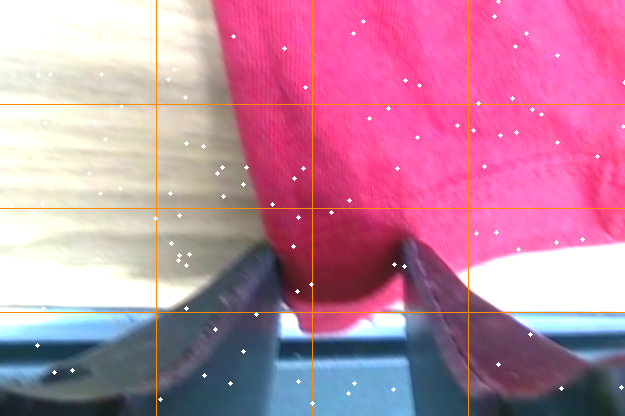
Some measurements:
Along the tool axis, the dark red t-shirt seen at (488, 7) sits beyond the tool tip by 2 cm.
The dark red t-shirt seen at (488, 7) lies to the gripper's right.
